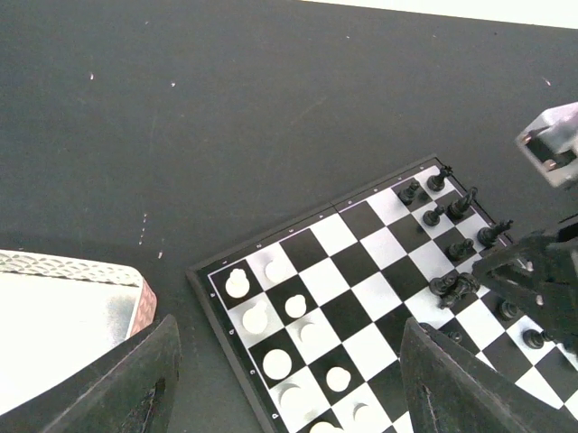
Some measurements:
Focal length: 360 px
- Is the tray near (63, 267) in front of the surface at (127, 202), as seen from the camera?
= yes
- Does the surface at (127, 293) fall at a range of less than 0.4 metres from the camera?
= yes
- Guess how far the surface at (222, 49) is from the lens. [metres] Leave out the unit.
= 0.433
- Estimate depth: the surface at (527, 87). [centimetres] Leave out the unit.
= 49.1
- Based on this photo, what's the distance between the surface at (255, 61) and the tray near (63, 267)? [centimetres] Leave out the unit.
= 31.3
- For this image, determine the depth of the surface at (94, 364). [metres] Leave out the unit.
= 0.065
